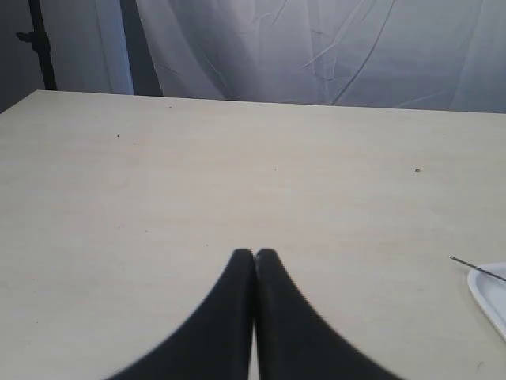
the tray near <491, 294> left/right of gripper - Right
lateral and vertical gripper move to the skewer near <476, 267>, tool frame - 19.8 centimetres to the right; 13.0 centimetres down
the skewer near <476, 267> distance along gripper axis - 19.7 centimetres
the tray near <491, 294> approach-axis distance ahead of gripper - 17.6 centimetres
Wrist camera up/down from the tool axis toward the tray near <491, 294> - Down
